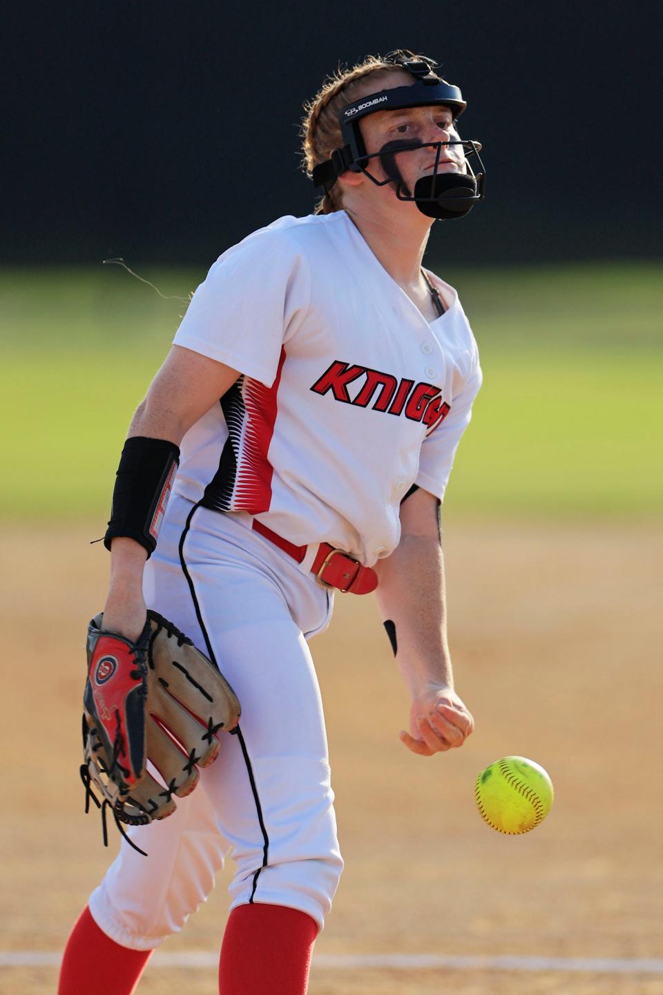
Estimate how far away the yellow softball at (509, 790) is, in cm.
1438.8
